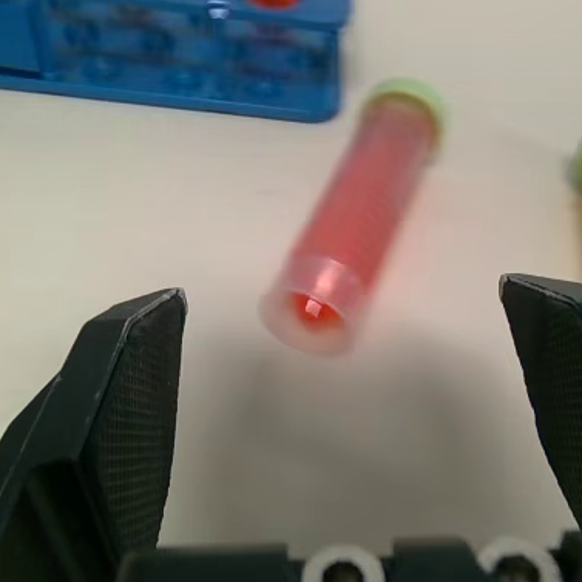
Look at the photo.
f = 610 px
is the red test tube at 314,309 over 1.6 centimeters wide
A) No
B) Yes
B

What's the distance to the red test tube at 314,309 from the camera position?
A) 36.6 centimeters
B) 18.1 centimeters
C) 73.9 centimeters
B

